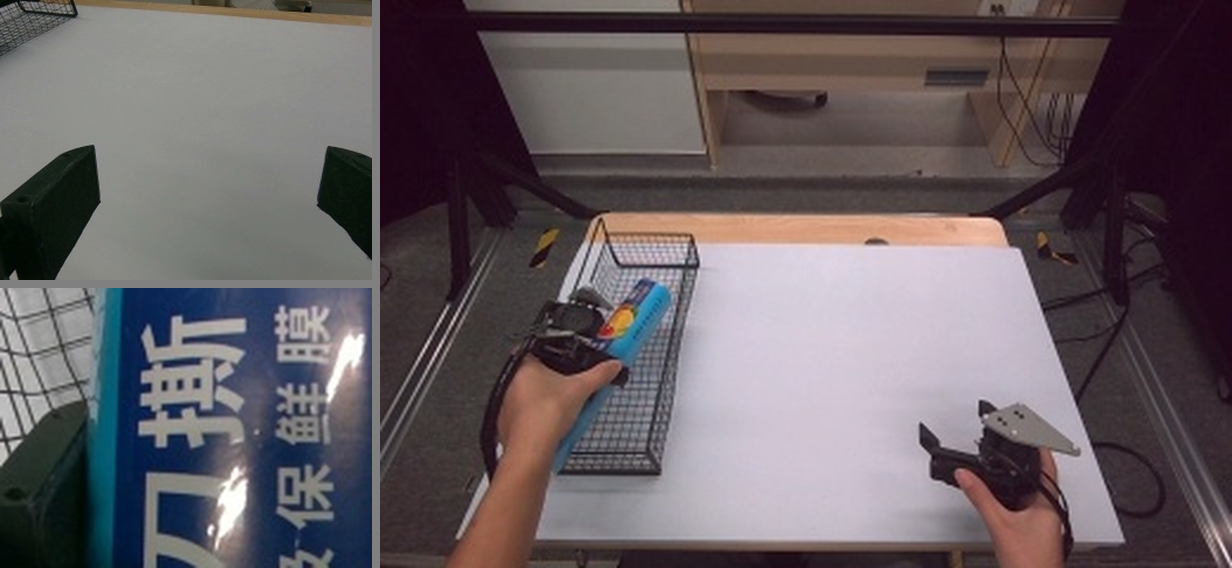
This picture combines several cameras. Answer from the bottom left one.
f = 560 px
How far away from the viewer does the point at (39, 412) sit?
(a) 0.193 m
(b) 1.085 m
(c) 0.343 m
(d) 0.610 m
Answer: a
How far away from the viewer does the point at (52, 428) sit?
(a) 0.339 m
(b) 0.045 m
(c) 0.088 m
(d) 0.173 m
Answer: c
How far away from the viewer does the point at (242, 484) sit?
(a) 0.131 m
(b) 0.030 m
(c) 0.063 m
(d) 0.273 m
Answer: c
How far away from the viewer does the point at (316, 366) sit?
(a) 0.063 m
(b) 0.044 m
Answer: a
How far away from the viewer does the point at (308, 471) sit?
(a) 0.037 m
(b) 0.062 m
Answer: b
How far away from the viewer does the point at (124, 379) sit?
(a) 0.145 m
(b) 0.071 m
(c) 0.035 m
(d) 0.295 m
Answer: b
